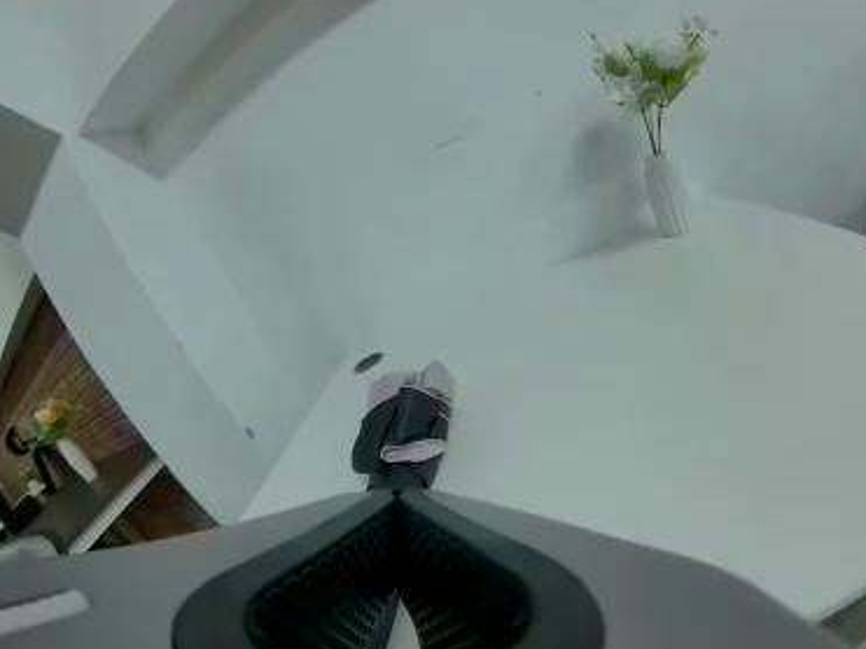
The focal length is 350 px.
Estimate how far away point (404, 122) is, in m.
0.564
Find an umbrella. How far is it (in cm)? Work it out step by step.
Position in the image: (402, 423)
Edge pixels: (361, 418), (449, 433)
Apparent size = √((449 − 361)² + (433 − 418)²) = 89 px
Physical size ≈ 8.3 cm
Depth = focal length × physical size / apparent size = 350 × 8.3 / 89 = 32.6 cm
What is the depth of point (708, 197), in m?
0.476
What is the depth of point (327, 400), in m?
0.616
